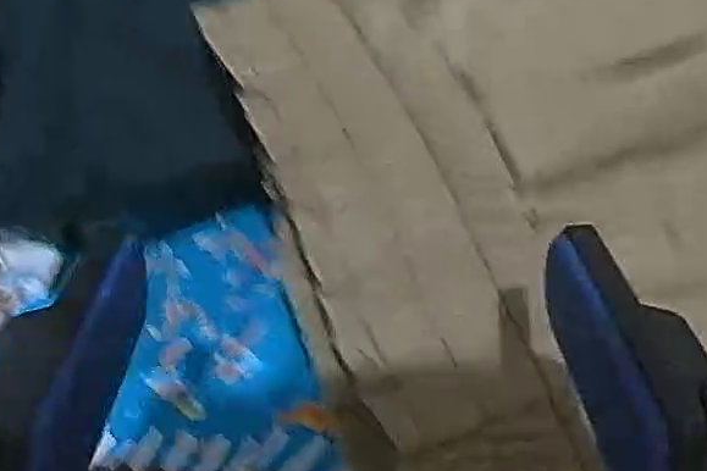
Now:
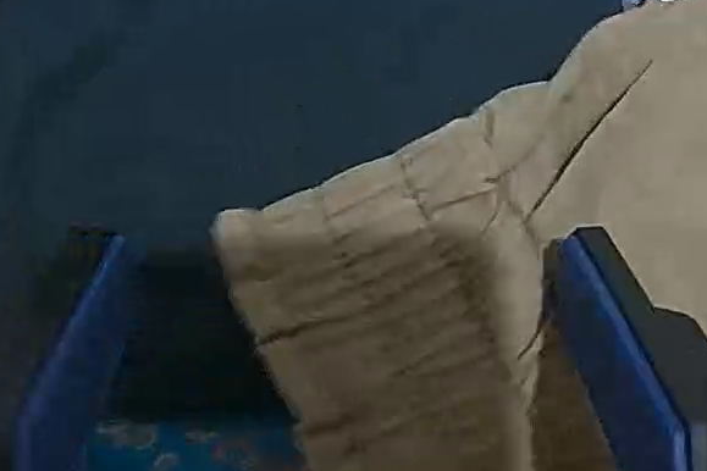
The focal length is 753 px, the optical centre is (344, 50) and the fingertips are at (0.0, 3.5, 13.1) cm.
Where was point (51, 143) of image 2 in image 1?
[88, 12]
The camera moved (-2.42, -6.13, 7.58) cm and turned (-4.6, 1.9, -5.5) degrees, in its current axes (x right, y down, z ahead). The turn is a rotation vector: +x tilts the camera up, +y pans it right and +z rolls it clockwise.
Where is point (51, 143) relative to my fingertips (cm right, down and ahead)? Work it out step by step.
Match in image 1: (88, 12)
Lens distortion: noticeable, but triangulation still works here
Without the rotation = (88, 12) rotated by (4.6, -1.9, 5.5) degrees = (65, -76)
Shift in y = -76 − 143 = -219 px
Pixels from centre = -76 − 50 = -126 px
Depth = (focal length × move down − pixels from centre × move ahead) ÷ shift = (753 × (-6.13) − (-126) × 7.58) ÷ (-219) = (-4615.89 − (-955.08)) ÷ (-219) = -3660.81 ÷ (-219) = 16.7 cm
Right of the camera ≈ -6.9 cm
Down from the camera ≈ 2.2 cm
From the fingertips = (right, down, depth) − fingertips = (-6.9, 2.2, 16.7) − (0.0, 3.5, 13.1) = (-6.9, -1.3, 3.6) cm
Is that point where the fingertips would close? no
